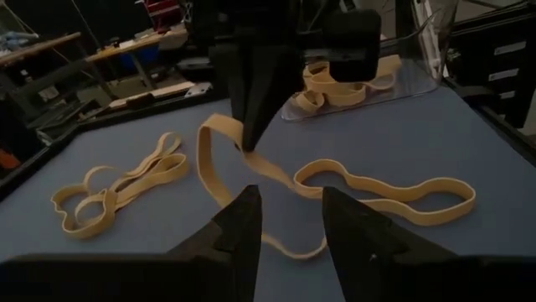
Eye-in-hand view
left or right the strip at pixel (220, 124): Left
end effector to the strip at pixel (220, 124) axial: 10.6 cm
